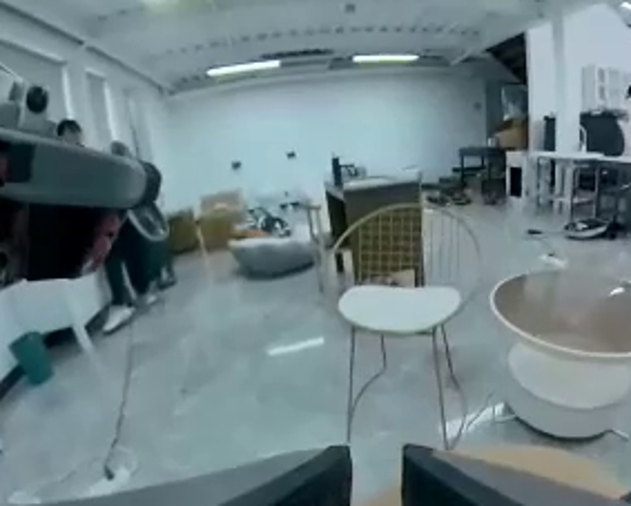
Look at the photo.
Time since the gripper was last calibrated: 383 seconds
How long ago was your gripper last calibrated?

383 seconds ago

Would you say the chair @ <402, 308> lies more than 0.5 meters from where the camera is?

Yes.

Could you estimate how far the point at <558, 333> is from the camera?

About 0.95 meters.

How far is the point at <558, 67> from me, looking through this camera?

About 3.40 meters.

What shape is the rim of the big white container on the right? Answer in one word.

Round

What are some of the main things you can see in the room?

Chair, desk, boxes, large round tub, people

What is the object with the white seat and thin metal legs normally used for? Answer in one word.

Sitting

